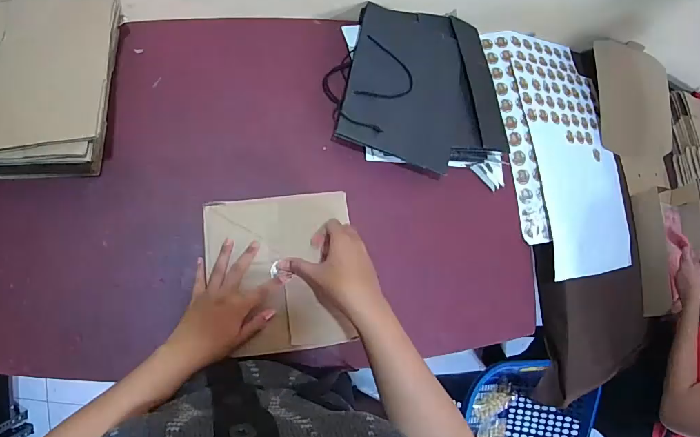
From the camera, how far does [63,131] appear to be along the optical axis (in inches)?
18.46

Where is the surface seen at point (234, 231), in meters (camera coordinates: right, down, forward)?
(-0.150, 0.017, 0.536)

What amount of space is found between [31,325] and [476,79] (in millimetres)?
908

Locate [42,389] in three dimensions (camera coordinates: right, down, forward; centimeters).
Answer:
(-99.6, 61.0, 106.4)

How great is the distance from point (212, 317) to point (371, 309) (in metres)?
0.189

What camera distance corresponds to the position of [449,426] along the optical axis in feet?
1.370

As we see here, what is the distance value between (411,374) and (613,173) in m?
0.803

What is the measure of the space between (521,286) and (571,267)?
4.50 inches

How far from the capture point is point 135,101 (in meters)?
0.640

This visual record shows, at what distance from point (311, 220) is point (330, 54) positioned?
366 mm

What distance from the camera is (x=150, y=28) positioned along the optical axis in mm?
668

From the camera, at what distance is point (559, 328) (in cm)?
76.2

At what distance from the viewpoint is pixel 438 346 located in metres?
0.732

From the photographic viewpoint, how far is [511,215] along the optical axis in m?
0.804

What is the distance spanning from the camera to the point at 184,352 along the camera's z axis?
44.3 cm

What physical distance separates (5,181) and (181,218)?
327 mm

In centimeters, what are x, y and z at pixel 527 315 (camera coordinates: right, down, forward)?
(36.8, 19.3, 78.9)

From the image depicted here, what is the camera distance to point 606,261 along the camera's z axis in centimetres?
81.5
